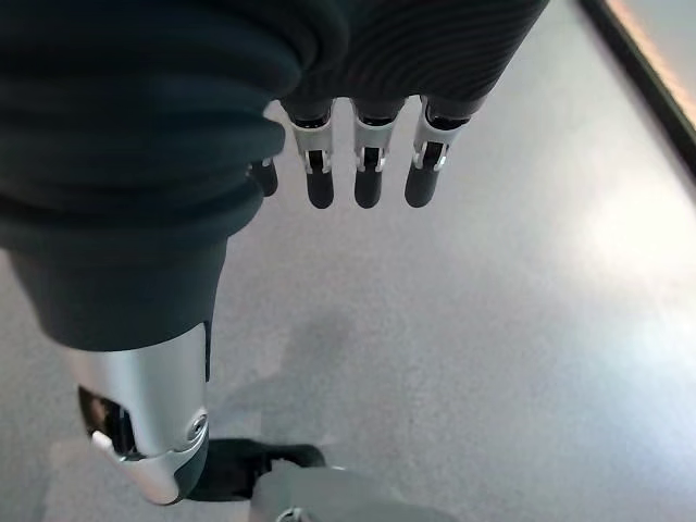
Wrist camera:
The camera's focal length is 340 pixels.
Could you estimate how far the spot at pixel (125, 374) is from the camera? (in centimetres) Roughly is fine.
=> 9cm
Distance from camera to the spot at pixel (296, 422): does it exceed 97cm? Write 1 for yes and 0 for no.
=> 0
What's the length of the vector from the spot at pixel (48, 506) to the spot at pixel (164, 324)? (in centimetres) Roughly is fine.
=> 52cm
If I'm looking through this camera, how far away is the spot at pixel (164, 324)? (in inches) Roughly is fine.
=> 3in
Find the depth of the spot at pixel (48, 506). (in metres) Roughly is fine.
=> 0.41m
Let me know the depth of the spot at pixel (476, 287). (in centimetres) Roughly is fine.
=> 62cm
